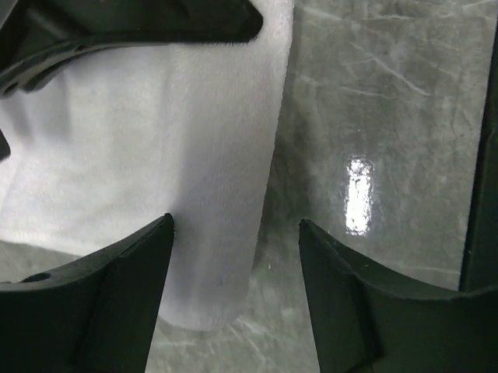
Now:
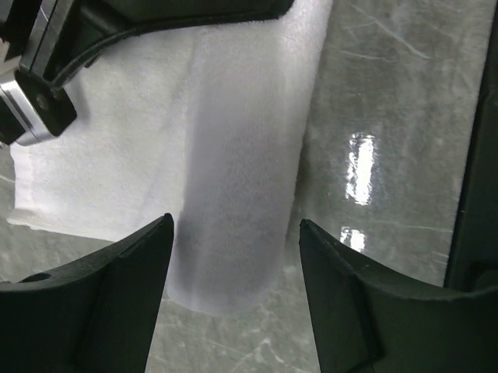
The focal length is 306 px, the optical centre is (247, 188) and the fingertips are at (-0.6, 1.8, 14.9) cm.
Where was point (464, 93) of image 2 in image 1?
[466, 131]
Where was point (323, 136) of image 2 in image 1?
[322, 172]
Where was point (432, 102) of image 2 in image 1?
[433, 140]
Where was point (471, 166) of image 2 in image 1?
[477, 205]
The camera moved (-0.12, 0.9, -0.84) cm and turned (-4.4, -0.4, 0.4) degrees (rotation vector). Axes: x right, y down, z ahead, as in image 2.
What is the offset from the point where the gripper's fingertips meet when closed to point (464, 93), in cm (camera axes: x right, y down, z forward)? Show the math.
Same point in image 1: (466, 131)
Lens distortion: small, but the point shifts too little to triangulate reliably
Depth by eye ≈ 17.5 cm
Right of the camera ≈ 12.6 cm
Down from the camera ≈ -5.5 cm
Offset = (right, down, depth) − fingertips = (12.6, -5.5, 17.5) − (-0.6, 1.8, 14.9) = (13.2, -7.3, 2.6) cm
Would the fingertips close on that exact spot? no
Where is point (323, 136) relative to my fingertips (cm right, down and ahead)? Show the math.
Same point in image 1: (322, 172)
Lens distortion: small
With the camera's turn undone = (322, 172) rotated by (4.4, 0.4, -0.4) degrees = (325, 148)
Parallax in y = 148 − 136 = 12 px
Pixels from centre = 148 − 188 = -40 px
Depth = (focal length × move down − pixels from centre × move ahead) / parallax = (306 × 0.9 − (-40) × (-0.84)) / 12 = (275.4 − 33.6) / 12 = 241.8 / 12 = 20.2 cm
Right of the camera = (x − centre x) × depth / focal length = (323 − 247) × 20.2 / 306 = 5.0 cm
Down from the camera = (y − centre y) × depth / focal length = (136 − 188) × 20.2 / 306 = -3.4 cm
Offset = (right, down, depth) − fingertips = (5.0, -3.4, 20.2) − (-0.6, 1.8, 14.9) = (5.6, -5.2, 5.3) cm
Would the fingertips close on that exact spot? no
